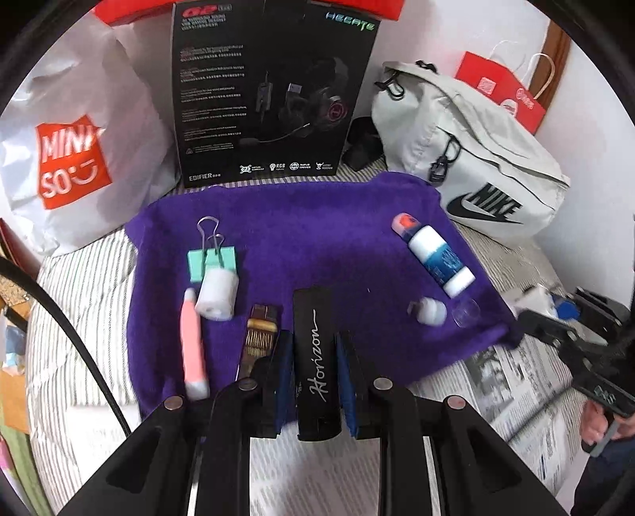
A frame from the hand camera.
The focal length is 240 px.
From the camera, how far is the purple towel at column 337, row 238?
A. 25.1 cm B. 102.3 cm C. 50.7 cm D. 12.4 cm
A
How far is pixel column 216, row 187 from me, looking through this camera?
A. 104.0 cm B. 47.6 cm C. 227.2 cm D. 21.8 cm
D
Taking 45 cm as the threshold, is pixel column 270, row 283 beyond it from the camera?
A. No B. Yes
A
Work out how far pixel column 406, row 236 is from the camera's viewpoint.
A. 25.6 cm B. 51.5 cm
A
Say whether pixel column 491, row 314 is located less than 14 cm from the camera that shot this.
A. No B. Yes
A
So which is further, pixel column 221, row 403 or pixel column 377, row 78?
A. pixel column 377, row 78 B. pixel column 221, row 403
A
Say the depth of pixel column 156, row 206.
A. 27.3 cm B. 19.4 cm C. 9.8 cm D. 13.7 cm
B
